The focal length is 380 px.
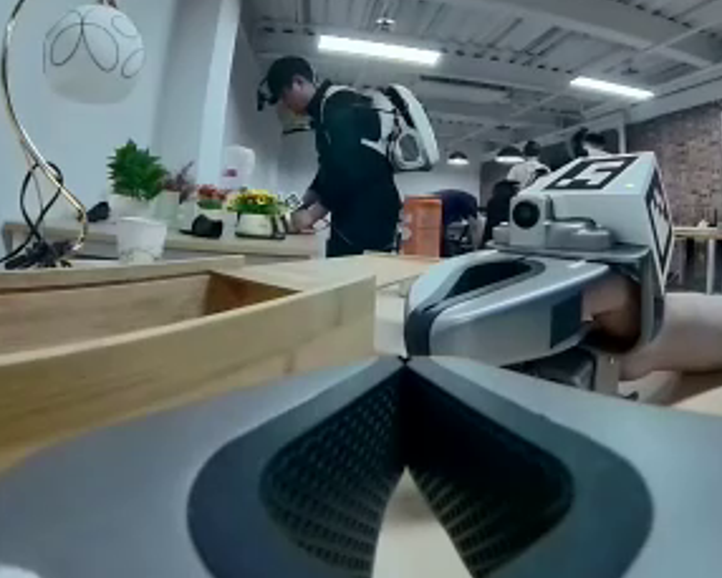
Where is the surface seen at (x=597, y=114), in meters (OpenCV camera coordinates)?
(3.066, -2.113, 4.009)

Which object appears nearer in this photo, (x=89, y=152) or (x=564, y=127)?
(x=89, y=152)

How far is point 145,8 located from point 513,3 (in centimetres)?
260.0

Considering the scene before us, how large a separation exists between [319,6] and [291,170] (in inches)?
68.00

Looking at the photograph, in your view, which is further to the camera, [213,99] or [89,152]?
[213,99]

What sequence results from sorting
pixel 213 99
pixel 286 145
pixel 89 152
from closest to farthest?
1. pixel 89 152
2. pixel 213 99
3. pixel 286 145

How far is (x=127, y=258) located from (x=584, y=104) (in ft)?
17.257

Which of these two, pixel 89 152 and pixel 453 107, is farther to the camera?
pixel 453 107

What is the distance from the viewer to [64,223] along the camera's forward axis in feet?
3.786

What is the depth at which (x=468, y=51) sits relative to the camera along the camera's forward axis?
3.503 metres

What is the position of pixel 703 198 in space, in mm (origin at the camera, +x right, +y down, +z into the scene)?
(3704, -762, 3159)

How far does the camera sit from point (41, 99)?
3.280ft

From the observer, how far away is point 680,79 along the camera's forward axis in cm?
309.9

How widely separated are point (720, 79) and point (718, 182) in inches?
51.29

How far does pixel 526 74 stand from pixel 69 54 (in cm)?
456.3

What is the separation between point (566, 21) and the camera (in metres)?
2.351

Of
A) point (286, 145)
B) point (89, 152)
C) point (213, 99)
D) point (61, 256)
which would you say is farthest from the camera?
point (286, 145)

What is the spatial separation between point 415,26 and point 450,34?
1.331 ft

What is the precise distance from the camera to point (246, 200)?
4.461ft

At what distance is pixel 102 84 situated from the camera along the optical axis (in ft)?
1.224

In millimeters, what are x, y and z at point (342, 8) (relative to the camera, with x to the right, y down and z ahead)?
(-234, -2676, 3031)

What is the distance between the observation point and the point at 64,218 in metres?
1.266

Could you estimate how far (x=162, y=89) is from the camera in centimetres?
193.7
